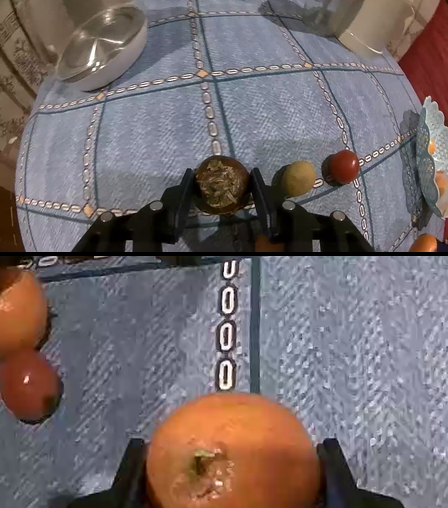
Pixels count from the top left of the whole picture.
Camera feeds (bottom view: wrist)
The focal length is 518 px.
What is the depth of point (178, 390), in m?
0.202
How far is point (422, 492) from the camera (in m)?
0.163
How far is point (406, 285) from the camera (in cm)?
19.7
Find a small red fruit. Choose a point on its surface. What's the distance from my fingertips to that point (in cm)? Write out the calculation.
Where the fingertips would meet: pixel (233, 466), depth ≈ 12.9 cm
Small red fruit: pixel (27, 384), depth ≈ 19.8 cm
Ahead = object depth - fingertip depth = 19.8 - 12.9 = 6.9 cm
Right of the fingertips ≈ -8.3 cm
Down from the fingertips ≈ -1.2 cm
Total distance = sqrt(ahead^2 + right^2 + down^2) = sqrt(6.9^2 + (-8.3)^2 + (-1.2)^2) = 10.9 cm
